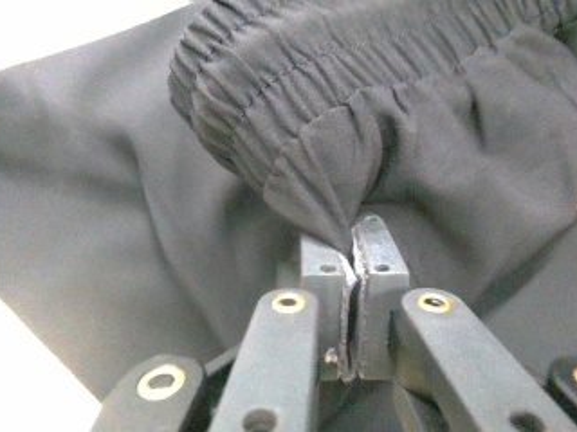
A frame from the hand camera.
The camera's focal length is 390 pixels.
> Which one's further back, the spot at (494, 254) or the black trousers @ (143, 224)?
the black trousers @ (143, 224)
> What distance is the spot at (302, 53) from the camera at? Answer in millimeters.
95 mm
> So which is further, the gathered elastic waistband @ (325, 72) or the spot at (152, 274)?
the spot at (152, 274)
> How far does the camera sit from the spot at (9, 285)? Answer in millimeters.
148 mm
